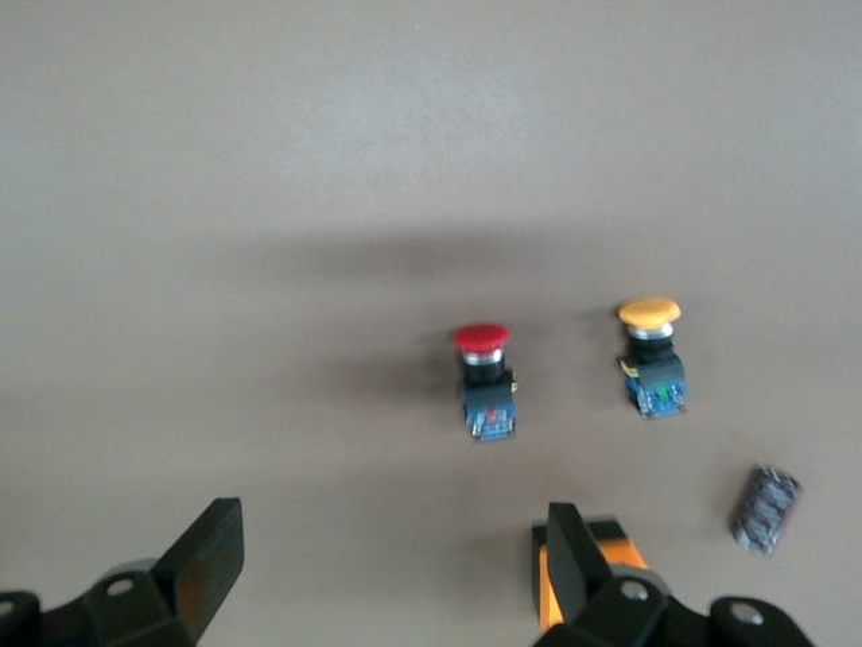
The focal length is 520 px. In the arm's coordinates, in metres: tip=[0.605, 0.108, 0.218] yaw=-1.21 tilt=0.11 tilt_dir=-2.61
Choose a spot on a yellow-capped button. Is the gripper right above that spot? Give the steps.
Yellow-capped button: at (651, 355)
Going straight down, the gripper lands at: (410, 340)
Gap right in the picture ≈ 0.167 m
Gap up in the picture ≈ -0.007 m
Picture right, in the arm's axes = (cos(yaw), sin(yaw)) = (cos(-1.21), sin(-1.21)) = (0.353, -0.936)
Picture up, in the arm's axes = (-sin(yaw), cos(yaw)) = (0.936, 0.353)
Move = gap right × picture right + gap up × picture up = 0.167 × (0.353, -0.936) + (-0.007) × (0.936, 0.353) = (0.052, -0.159) m
Target = tip + move = (0.605, 0.108) + (0.052, -0.159) = (0.657, -0.051) m
Length of the move = √(0.052² + (-0.159)²) = 0.167 m
Lined up (within 0.02 m)? 0.167 ≥ 0.02, so no
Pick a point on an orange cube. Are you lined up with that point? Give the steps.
Orange cube: at (621, 551)
Going straight down, the gripper lands at: (410, 340)
Gap right in the picture ≈ 0.155 m
Gap up in the picture ≈ -0.159 m
Picture right, in the arm's axes = (cos(yaw), sin(yaw)) = (cos(-1.21), sin(-1.21)) = (0.353, -0.936)
Picture up, in the arm's axes = (-sin(yaw), cos(yaw)) = (0.936, 0.353)
Move = gap right × picture right + gap up × picture up = 0.155 × (0.353, -0.936) + (-0.159) × (0.936, 0.353) = (-0.094, -0.201) m
Target = tip + move = (0.605, 0.108) + (-0.094, -0.201) = (0.511, -0.093) m
Length of the move = √((-0.094)² + (-0.201)²) = 0.222 m
Lined up (within 0.02 m)? 0.222 ≥ 0.02, so no
